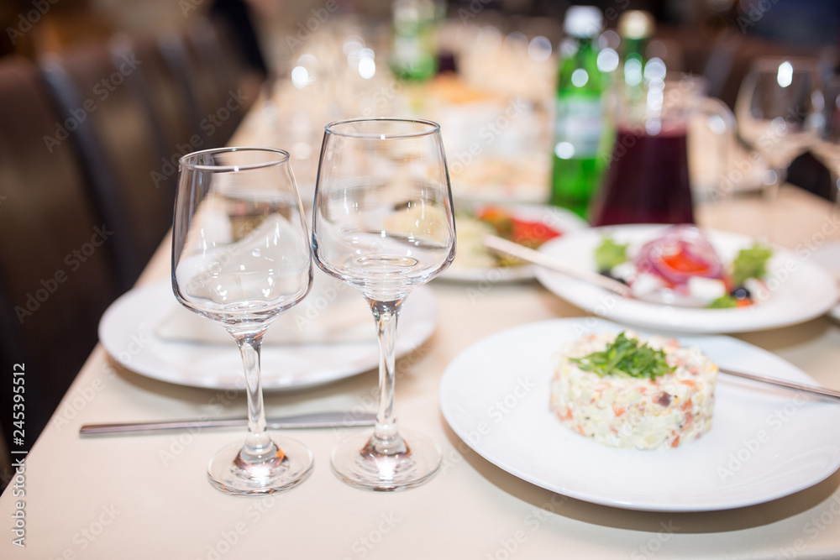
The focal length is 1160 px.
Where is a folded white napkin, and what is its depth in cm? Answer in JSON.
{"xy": [294, 325], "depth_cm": 84.2}
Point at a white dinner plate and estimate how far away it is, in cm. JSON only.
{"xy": [225, 360], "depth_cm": 81.3}
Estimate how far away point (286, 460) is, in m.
0.722
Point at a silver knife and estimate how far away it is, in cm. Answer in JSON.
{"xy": [233, 421], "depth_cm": 76.0}
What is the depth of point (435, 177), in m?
0.670
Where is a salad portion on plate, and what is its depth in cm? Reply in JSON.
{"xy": [686, 269], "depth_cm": 91.1}
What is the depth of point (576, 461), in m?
0.708
